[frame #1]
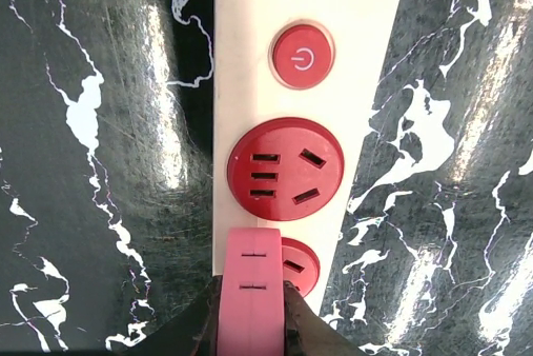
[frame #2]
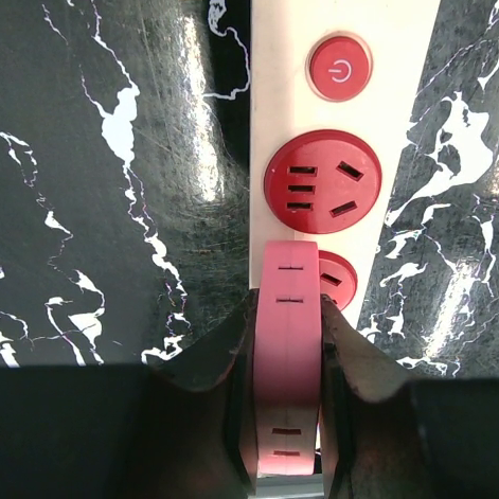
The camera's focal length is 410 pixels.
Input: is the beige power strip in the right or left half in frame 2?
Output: right
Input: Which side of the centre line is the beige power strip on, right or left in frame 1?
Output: right
